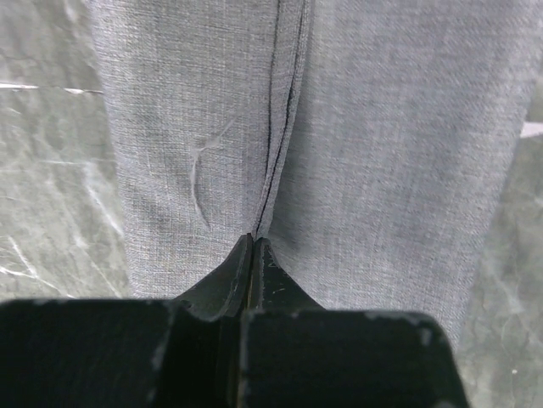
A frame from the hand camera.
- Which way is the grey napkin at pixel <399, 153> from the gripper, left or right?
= right
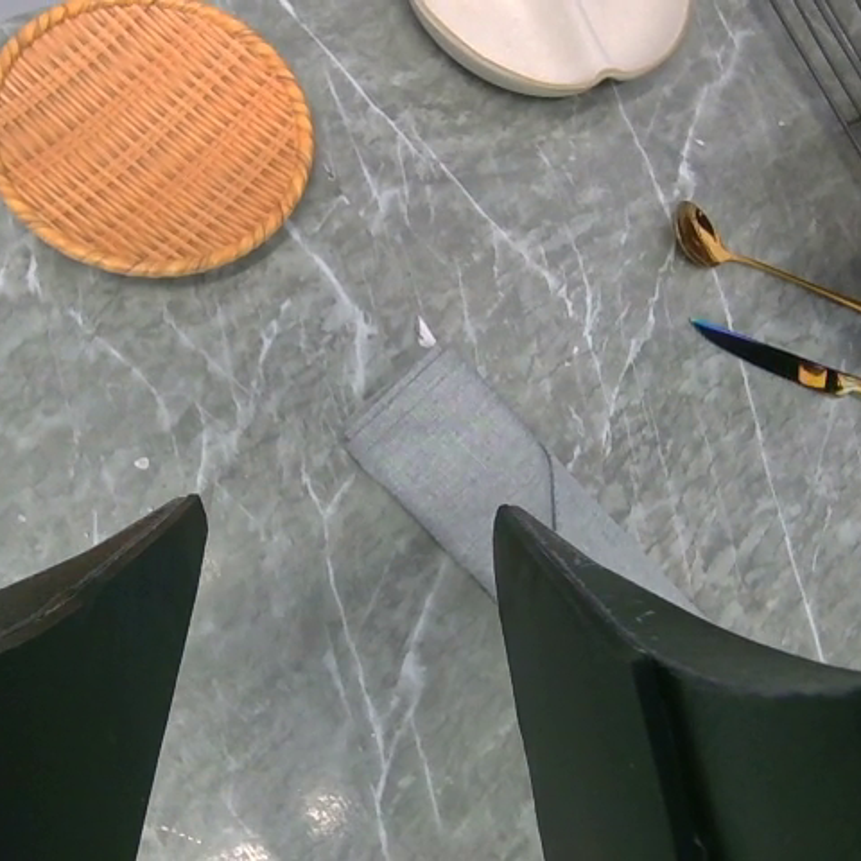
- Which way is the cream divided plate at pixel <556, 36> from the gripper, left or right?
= right
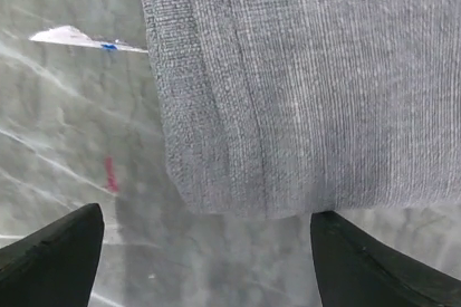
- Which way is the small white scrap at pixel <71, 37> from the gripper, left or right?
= left
